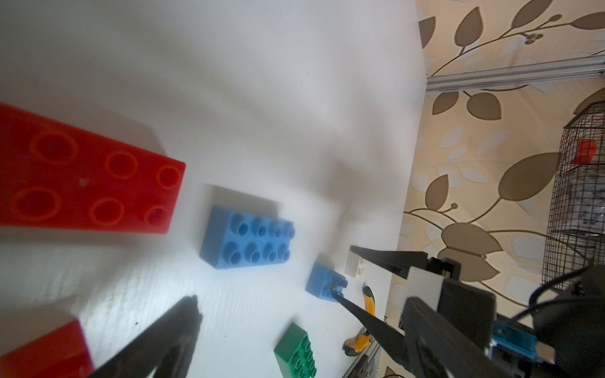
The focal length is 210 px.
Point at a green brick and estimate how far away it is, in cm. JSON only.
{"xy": [293, 352], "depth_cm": 20.2}
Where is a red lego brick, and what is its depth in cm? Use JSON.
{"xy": [78, 180], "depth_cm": 6.9}
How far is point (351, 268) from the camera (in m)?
0.319
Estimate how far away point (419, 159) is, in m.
0.686
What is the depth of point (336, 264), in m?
0.295
